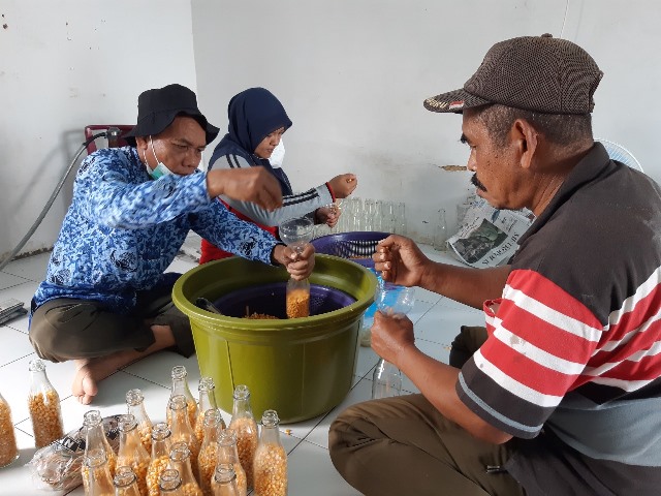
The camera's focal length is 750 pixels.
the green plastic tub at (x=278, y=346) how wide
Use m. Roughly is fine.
It's about 0.5 m across.
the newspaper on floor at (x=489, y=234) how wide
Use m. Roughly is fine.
It's about 0.4 m across.
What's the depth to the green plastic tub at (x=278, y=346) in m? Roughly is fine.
The depth is 1.9 m.
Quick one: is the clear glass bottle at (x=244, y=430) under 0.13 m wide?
Yes.
